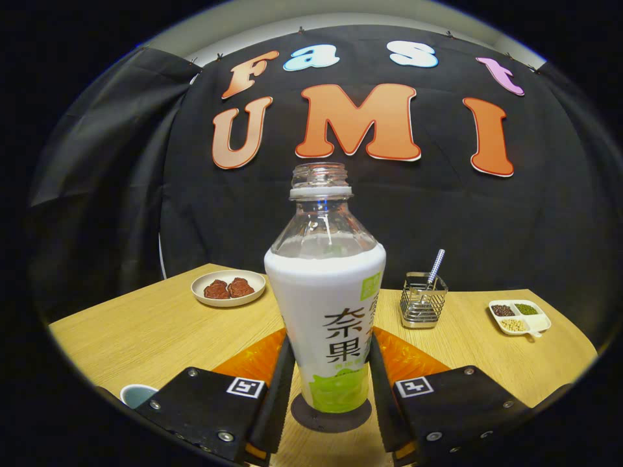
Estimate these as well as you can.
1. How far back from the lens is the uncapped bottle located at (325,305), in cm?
8.3 cm
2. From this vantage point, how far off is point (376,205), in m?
0.510 m
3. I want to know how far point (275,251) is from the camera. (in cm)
9.3 cm
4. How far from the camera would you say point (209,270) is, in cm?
65.5 cm
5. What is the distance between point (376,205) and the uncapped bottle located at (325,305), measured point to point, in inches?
18.5 in
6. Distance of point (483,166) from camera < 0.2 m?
nope
